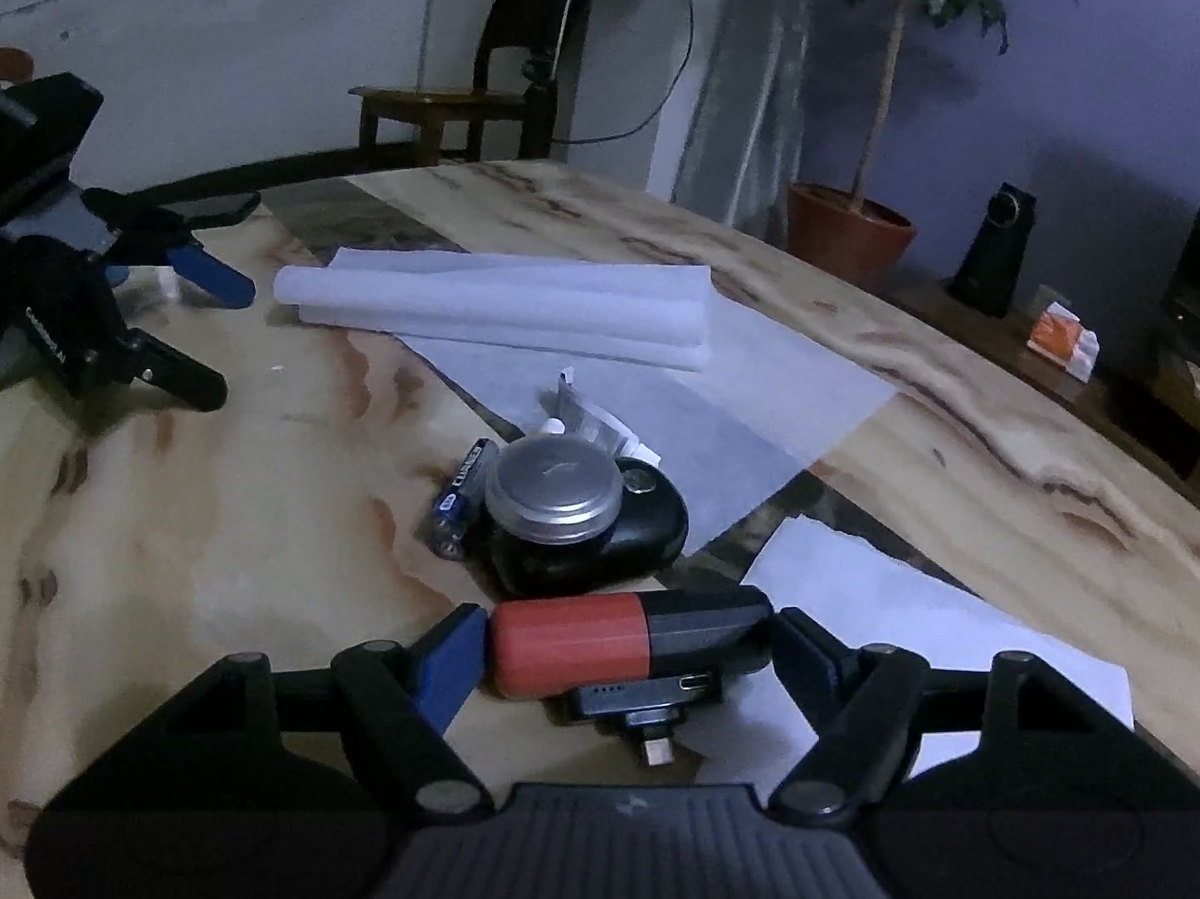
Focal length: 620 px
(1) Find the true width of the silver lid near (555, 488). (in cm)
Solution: around 4 cm
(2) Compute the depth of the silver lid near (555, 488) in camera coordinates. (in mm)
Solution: around 168 mm
